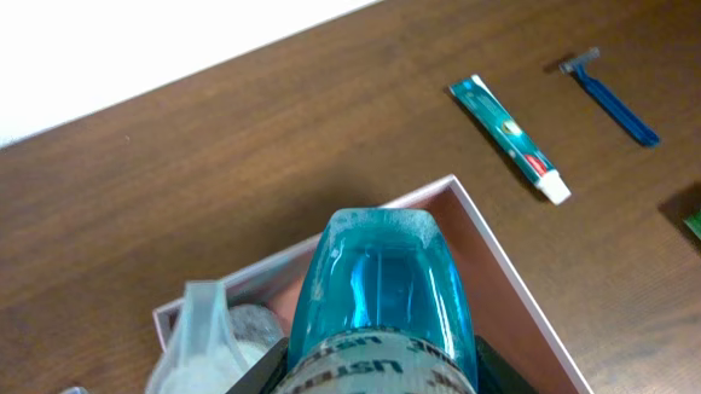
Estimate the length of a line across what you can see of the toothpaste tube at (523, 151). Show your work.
Real span ≈ 14.8 cm
Endpoints: (462, 81), (566, 199)
Apparent span = √((566 − 462)² + (199 − 81)²) = 157 px
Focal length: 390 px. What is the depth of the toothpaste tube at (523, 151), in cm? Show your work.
Distance = focal length × real span / apparent span = 390 × 14.8 / 157 = 36.8 cm
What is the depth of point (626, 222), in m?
0.34
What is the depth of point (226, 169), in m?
0.35
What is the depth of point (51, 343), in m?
0.29
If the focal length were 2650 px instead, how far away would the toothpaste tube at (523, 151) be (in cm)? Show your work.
Distance = focal length × real span / apparent span = 2650 × 14.8 / 157 = 249.8 cm
